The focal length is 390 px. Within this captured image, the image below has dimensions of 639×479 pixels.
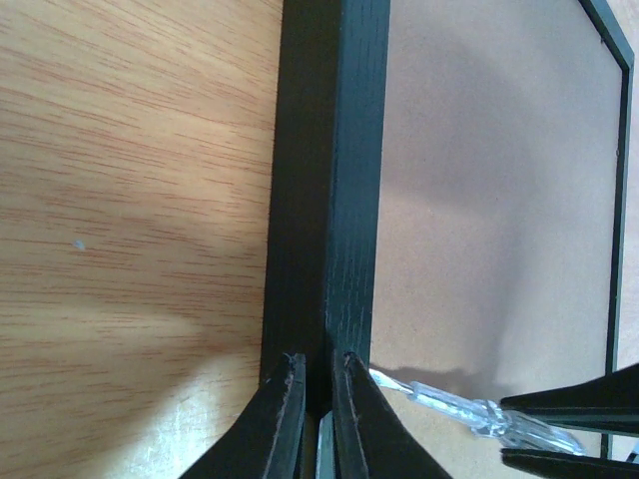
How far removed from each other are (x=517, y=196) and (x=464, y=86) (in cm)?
6.6

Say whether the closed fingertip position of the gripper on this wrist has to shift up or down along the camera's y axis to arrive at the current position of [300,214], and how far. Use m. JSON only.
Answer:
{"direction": "up", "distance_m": 0.040}

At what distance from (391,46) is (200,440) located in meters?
0.134

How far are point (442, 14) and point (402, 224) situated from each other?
0.087 meters

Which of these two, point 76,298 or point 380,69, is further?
point 380,69

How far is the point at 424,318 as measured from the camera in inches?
5.60

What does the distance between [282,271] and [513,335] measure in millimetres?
140

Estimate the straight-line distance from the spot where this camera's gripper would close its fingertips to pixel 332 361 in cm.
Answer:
0.8

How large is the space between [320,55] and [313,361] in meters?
0.077

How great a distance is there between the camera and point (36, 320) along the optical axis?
2.97 inches

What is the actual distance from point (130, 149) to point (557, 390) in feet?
0.527

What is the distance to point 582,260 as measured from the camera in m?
0.252

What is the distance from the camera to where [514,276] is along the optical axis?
7.42 inches

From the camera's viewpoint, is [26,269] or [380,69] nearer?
[26,269]

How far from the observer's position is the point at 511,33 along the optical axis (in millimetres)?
188

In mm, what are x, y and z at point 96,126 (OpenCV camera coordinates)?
(-46, -23, 81)

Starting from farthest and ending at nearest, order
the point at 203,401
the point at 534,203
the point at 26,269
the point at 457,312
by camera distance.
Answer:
the point at 534,203
the point at 457,312
the point at 203,401
the point at 26,269

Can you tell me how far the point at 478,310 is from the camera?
0.167 m

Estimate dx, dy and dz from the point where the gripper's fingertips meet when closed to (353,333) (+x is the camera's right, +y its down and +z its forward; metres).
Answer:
(0.009, -0.009, 0.003)

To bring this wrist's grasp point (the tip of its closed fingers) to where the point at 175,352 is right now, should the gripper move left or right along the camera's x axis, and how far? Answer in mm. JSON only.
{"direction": "left", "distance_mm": 35}

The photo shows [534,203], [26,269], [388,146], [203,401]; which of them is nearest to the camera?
[26,269]

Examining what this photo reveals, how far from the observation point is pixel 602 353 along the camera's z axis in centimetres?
28.0

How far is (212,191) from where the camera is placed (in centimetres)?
10.0

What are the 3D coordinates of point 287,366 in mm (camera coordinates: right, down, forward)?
(-6, 28, 83)

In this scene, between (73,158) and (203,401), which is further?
(203,401)

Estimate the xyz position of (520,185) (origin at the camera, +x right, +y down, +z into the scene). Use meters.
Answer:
(0.103, -0.026, 0.195)

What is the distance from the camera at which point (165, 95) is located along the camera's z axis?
9.1 centimetres
